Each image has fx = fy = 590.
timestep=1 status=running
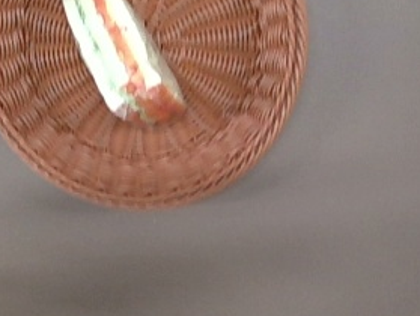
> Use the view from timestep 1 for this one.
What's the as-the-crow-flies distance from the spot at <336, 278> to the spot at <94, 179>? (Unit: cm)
approx. 27.5 cm
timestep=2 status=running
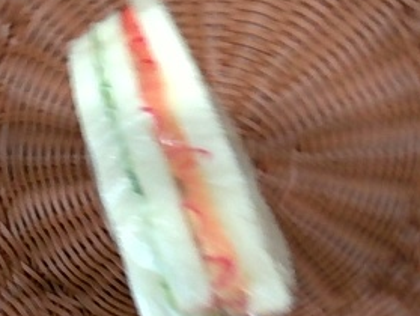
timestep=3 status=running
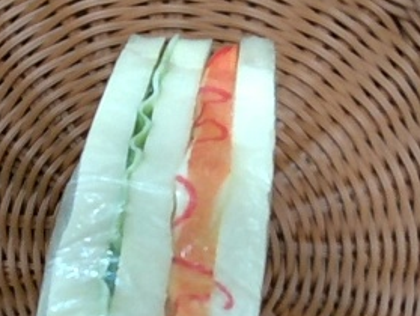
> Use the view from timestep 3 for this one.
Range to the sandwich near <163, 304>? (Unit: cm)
approx. 13.0 cm
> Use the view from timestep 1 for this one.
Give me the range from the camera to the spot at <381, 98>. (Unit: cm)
approx. 58.5 cm
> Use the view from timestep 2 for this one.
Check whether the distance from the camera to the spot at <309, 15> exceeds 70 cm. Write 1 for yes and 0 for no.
0
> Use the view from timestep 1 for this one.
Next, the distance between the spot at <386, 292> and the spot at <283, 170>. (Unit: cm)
approx. 17.6 cm
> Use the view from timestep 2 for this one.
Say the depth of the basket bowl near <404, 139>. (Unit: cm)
approx. 28.6 cm
